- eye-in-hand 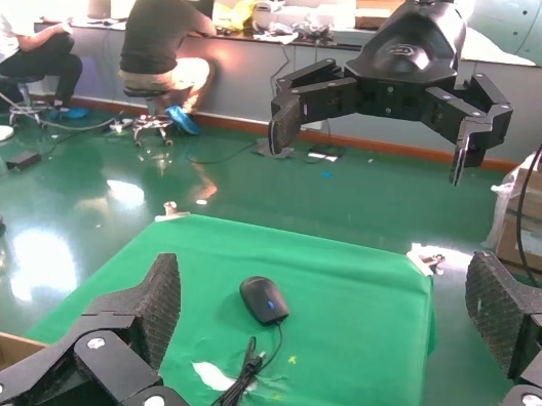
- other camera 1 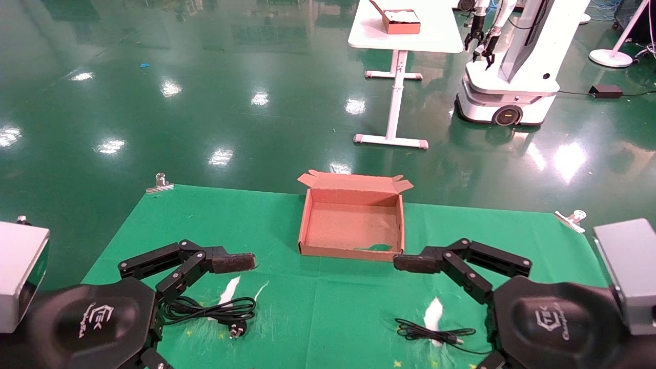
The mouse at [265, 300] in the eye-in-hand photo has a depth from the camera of 74.3 cm.
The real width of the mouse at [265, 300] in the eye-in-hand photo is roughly 6.2 cm.
